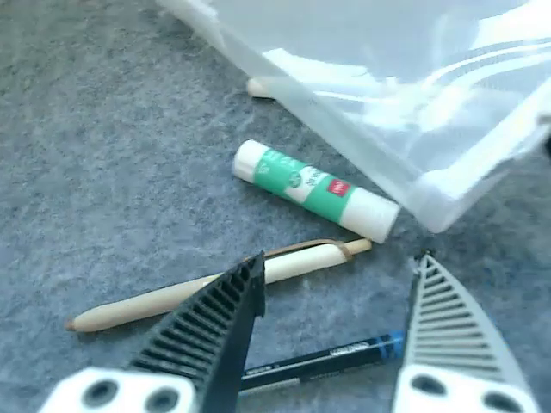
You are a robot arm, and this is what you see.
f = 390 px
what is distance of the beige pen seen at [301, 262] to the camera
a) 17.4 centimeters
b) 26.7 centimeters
a
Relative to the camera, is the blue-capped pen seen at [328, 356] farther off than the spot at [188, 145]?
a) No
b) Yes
a
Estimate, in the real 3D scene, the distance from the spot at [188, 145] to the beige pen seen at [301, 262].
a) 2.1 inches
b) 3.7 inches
b
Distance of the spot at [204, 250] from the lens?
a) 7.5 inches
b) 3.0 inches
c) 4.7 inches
a
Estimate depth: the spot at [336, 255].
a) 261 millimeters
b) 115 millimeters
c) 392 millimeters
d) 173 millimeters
d
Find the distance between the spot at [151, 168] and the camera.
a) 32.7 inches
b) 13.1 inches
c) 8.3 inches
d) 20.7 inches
c
